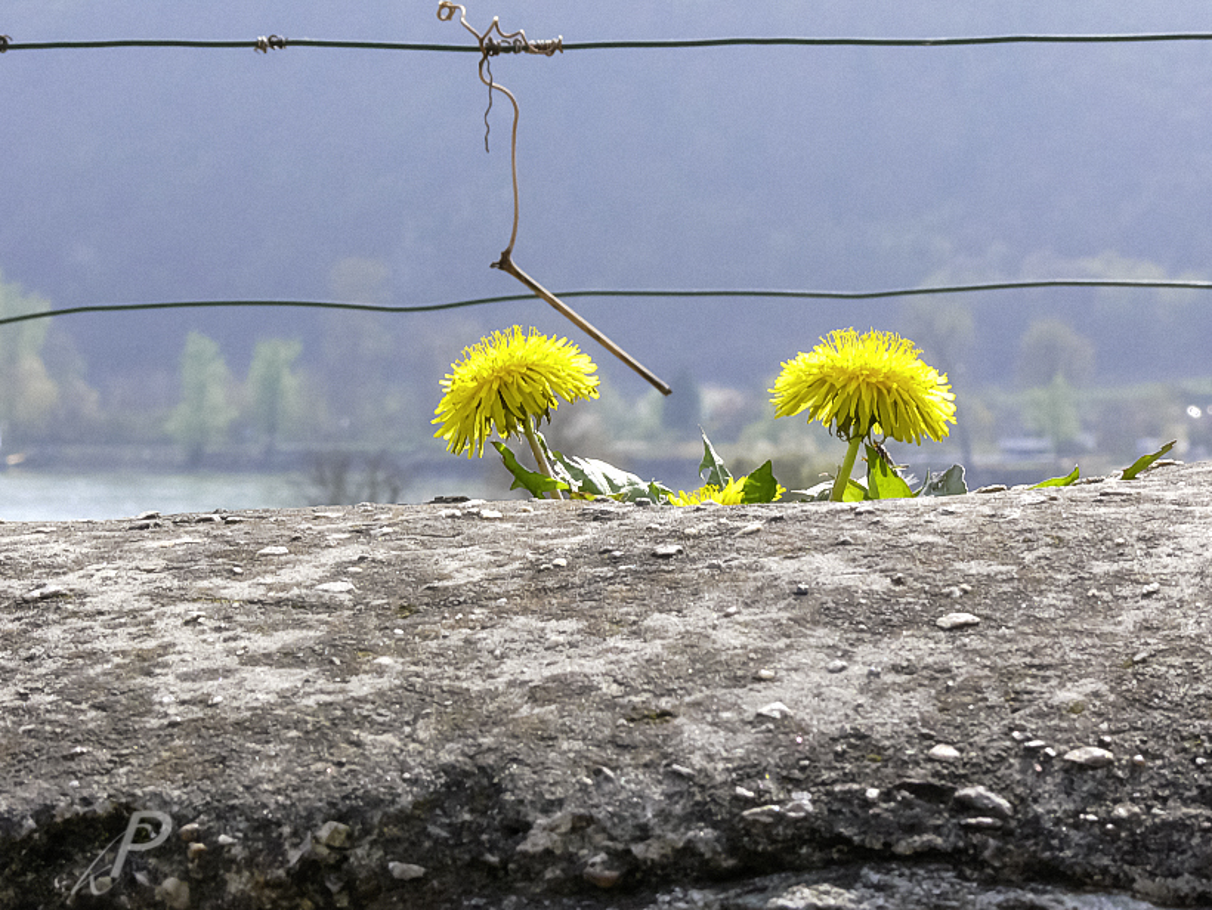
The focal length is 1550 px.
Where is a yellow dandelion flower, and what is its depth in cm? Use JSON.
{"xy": [866, 387], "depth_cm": 32.6}
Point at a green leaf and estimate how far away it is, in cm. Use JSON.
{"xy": [605, 479], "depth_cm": 37.5}
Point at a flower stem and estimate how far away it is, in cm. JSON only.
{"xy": [540, 455], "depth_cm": 35.3}
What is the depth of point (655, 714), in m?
0.250
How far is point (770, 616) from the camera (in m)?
0.268
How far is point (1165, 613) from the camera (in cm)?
26.1
